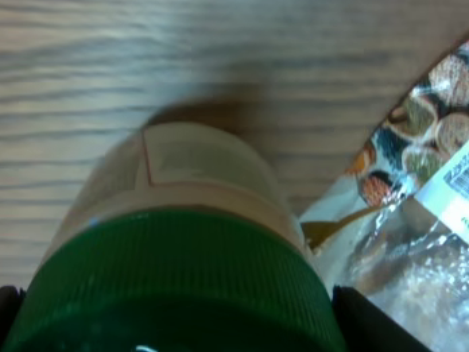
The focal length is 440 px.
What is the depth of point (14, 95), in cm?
17.4
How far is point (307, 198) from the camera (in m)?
0.175
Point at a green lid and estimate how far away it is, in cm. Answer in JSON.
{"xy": [174, 306], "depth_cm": 6.2}
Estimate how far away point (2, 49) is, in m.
0.170
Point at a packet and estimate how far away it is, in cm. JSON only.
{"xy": [462, 224], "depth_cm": 17.0}
